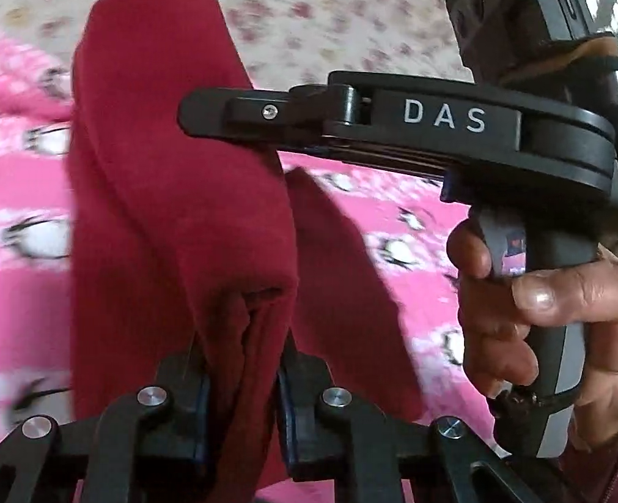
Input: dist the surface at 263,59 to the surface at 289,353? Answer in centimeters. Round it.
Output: 46 cm
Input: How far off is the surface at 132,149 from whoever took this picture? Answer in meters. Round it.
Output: 0.11 m
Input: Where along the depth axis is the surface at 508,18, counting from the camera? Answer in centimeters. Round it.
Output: 8 cm
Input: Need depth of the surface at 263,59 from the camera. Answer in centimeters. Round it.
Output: 45 cm
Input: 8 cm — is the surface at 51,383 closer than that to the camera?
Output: No
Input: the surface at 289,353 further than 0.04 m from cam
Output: Yes
